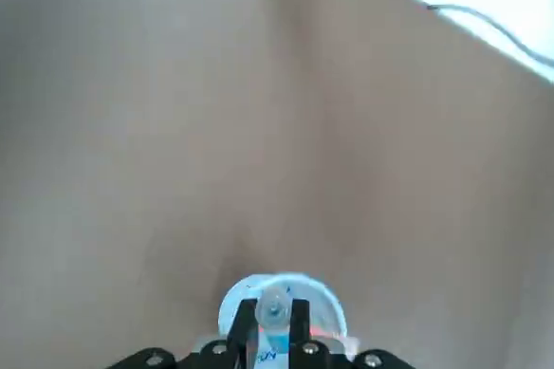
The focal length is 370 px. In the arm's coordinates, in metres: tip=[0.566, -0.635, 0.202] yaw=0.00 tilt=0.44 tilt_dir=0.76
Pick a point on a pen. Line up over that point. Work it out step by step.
Pen: at (273, 309)
Spot straight below the gripper: (276, 320)
Error right in the picture ≈ -0.002 m
Error up in the picture ≈ 0.005 m
Picture right, in the arm's axes = (cos(yaw), sin(yaw)) = (cos(0.00), sin(0.00)) = (1.000, 0.000)
Picture up, in the arm's axes = (-sin(yaw), cos(yaw)) = (0.000, 1.000)
Move = error right · picture right + error up · picture up = -0.002 · (1.000, 0.000) + 0.005 · (0.000, 1.000) = (-0.002, 0.005) m
Target = tip + move = (0.566, -0.635) + (-0.002, 0.005) = (0.564, -0.630) m
Distance to move = √((-0.002)² + 0.005²) = 0.005 m
Lined up before moving (within 0.02 m)? 0.005 < 0.02, so yes
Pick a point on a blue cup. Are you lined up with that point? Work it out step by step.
Blue cup: at (328, 315)
Spot straight below the gripper: (276, 320)
Error right in the picture ≈ 0.046 m
Error up in the picture ≈ -0.006 m
Picture right, in the arm's axes = (cos(yaw), sin(yaw)) = (cos(0.00), sin(0.00)) = (1.000, 0.000)
Picture up, in the arm's axes = (-sin(yaw), cos(yaw)) = (0.000, 1.000)
Move = error right · picture right + error up · picture up = 0.046 · (1.000, 0.000) + (-0.006) · (0.000, 1.000) = (0.046, -0.006) m
Target = tip + move = (0.566, -0.635) + (0.046, -0.006) = (0.612, -0.641) m
Distance to move = √(0.046² + (-0.006)²) = 0.046 m
Lined up (within 0.02 m)? 0.046 ≥ 0.02, so no
